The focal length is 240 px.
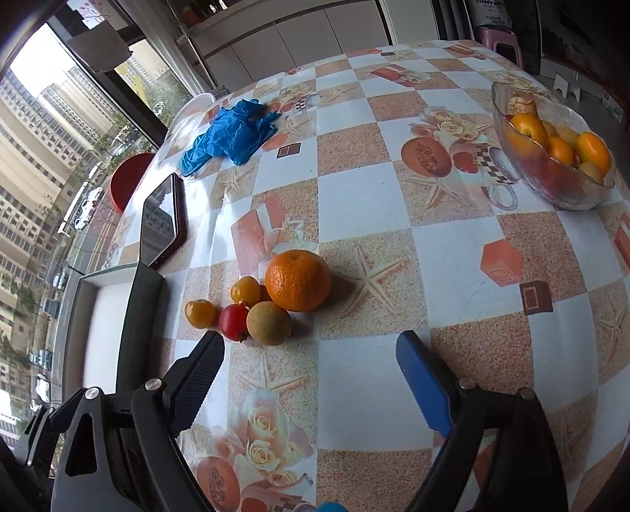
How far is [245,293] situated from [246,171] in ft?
0.49

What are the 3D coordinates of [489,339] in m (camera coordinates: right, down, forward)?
(0.098, 0.038, 0.100)

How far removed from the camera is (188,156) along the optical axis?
29.8cm

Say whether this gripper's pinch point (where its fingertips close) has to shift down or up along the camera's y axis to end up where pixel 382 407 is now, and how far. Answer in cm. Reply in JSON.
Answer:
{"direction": "down", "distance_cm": 3.6}

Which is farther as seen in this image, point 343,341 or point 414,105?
point 414,105

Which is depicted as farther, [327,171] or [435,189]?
[327,171]

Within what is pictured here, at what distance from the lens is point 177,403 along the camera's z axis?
0.209 feet

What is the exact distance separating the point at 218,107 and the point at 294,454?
0.57m

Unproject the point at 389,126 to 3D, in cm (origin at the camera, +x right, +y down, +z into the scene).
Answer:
(7.8, -13.7, 19.4)

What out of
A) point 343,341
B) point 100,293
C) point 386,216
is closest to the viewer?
point 343,341

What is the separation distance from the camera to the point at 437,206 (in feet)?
0.47

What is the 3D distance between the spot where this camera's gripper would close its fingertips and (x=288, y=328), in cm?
1.4

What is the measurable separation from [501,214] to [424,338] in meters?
0.10

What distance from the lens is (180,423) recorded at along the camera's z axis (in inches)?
2.47

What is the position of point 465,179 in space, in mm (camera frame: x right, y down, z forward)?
(116, -67, 144)

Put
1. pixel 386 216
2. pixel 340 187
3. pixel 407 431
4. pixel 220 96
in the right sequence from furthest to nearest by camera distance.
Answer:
pixel 220 96, pixel 340 187, pixel 386 216, pixel 407 431

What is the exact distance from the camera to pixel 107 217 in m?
2.68

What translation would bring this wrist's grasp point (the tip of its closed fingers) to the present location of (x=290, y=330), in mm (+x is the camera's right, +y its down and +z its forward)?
(-12, -1, 8)

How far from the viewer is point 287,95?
305 millimetres

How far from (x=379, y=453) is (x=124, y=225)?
0.45 m

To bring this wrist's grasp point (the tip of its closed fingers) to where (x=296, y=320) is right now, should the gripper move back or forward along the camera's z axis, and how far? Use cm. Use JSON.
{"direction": "forward", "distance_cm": 1.9}

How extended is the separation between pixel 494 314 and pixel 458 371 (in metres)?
0.04

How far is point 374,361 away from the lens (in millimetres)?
121

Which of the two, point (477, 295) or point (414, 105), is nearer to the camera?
point (477, 295)

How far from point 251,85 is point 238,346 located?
512 mm

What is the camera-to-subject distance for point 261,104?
299 millimetres

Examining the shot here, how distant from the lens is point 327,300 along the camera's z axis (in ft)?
0.48
